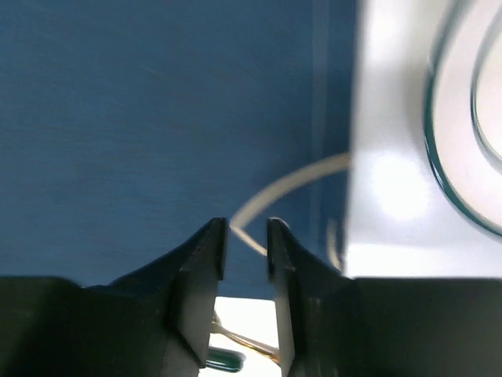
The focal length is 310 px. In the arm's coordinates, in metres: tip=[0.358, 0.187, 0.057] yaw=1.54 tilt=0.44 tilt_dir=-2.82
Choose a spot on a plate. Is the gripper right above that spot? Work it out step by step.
Plate: at (464, 88)
Spot straight below the gripper: (260, 185)
Offset right in the picture ≈ 0.099 m
Offset up in the picture ≈ 0.061 m
Picture right, in the arm's axes = (cos(yaw), sin(yaw)) = (cos(1.54), sin(1.54)) = (0.031, 1.000)
Picture up, in the arm's axes = (-sin(yaw), cos(yaw)) = (-1.000, 0.031)
Move = offset right · picture right + offset up · picture up = 0.099 · (0.031, 1.000) + 0.061 · (-1.000, 0.031) = (-0.058, 0.101) m
Target = tip + move = (0.358, 0.187) + (-0.058, 0.101) = (0.300, 0.288) m
Length of the move = √((-0.058)² + 0.101²) = 0.116 m
Lined up (within 0.02 m)? 0.116 ≥ 0.02, so no
